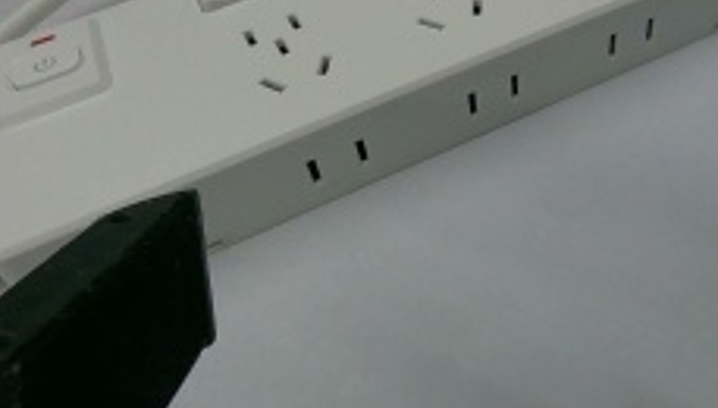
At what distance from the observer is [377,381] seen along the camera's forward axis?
0.142 m

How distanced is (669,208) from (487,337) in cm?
5.4

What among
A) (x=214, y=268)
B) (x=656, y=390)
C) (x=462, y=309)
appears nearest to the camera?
(x=656, y=390)

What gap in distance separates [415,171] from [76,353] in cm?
11.6

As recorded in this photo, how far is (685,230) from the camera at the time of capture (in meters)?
0.148

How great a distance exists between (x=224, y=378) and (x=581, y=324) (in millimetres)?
76

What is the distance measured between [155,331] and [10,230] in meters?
0.089

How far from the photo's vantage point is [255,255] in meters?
0.170

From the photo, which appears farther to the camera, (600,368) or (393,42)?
(393,42)

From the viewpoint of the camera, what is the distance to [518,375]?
136 mm

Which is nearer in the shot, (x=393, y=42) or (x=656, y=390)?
(x=656, y=390)

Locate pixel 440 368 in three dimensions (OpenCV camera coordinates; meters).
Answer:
(0.017, 0.034, 0.141)

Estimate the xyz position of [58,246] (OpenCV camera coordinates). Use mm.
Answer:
(-62, 9, 153)

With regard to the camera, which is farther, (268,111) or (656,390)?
(268,111)

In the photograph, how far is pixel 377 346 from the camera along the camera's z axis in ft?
0.483

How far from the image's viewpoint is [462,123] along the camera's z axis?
0.176 m

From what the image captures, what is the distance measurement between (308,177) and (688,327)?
0.093 meters

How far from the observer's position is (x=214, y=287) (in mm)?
167

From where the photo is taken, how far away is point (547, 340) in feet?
0.457

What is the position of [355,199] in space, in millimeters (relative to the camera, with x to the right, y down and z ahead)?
(0, -1, 176)

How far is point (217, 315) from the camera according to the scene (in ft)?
0.529

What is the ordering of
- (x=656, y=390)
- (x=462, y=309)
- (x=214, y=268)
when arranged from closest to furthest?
1. (x=656, y=390)
2. (x=462, y=309)
3. (x=214, y=268)

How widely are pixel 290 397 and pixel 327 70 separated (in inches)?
3.19
